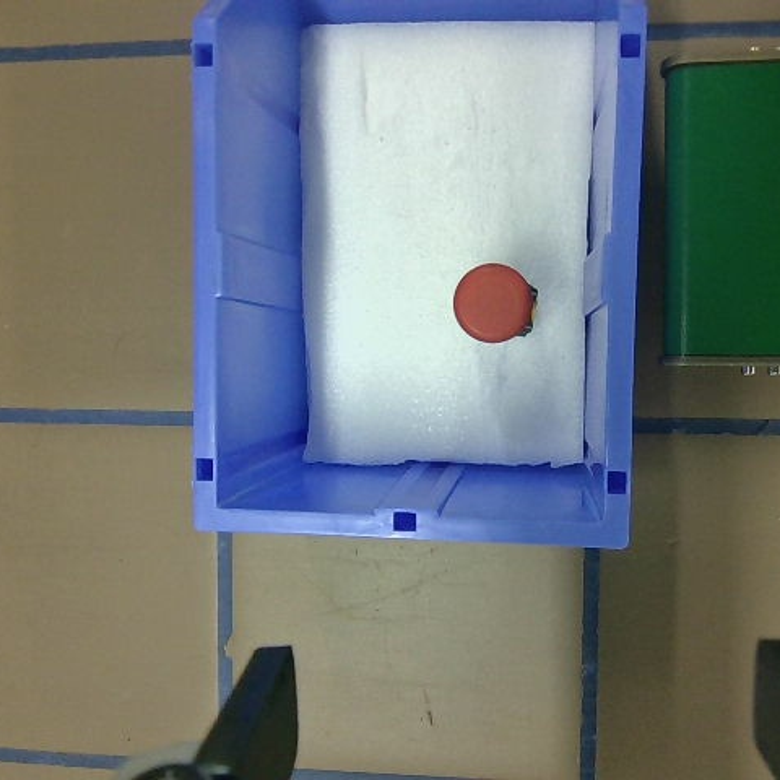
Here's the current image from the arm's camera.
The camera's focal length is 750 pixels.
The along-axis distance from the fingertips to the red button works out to 0.212 m.
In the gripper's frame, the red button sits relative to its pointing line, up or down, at 0.079 m up.
